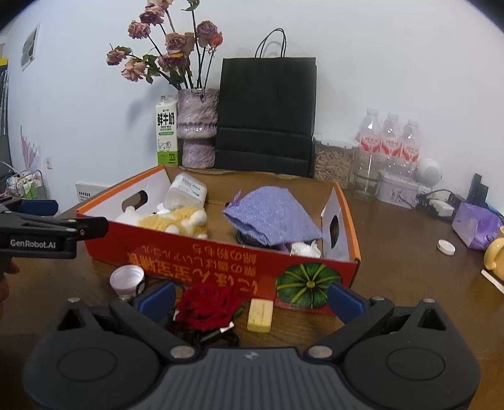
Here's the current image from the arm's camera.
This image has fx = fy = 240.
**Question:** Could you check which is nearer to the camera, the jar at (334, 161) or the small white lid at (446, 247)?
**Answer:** the small white lid

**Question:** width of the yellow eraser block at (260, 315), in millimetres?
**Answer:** It's about 23 millimetres across.

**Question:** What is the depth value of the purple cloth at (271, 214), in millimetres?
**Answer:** 291 millimetres or so.

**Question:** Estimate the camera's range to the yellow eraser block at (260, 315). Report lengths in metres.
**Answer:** The yellow eraser block at (260, 315) sits about 0.209 metres away.

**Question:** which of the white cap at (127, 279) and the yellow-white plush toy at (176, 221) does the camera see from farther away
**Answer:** Probably the yellow-white plush toy.

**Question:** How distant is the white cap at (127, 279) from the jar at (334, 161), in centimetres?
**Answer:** Best guess: 52.8 centimetres.

